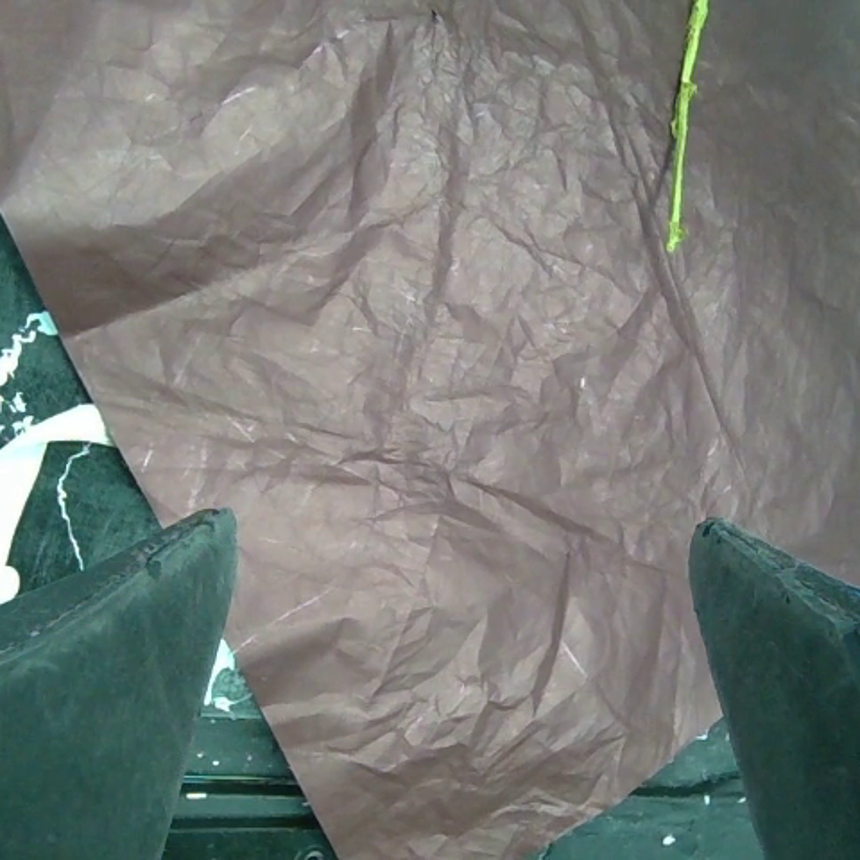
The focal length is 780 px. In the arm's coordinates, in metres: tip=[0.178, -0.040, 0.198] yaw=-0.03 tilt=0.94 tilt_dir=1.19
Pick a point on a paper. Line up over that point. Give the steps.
Paper: at (414, 362)
Spot straight below the gripper: (270, 474)
Offset right in the picture ~ 0.063 m
Offset up in the picture ~ 0.048 m
Picture right, in the arm's axes = (cos(yaw), sin(yaw)) = (cos(-0.03), sin(-0.03)) = (1.000, -0.030)
Picture up, in the arm's axes = (-sin(yaw), cos(yaw)) = (0.030, 1.000)
Move = offset right * picture right + offset up * picture up = 0.063 * (1.000, -0.030) + 0.048 * (0.030, 1.000) = (0.064, 0.046) m
Goal = tip + move = (0.178, -0.040) + (0.064, 0.046) = (0.242, 0.006) m
Length of the move = sqrt(0.064**2 + 0.046**2) = 0.079 m
Lined up before moving (within 0.02 m)? 0.079 >= 0.02, so no
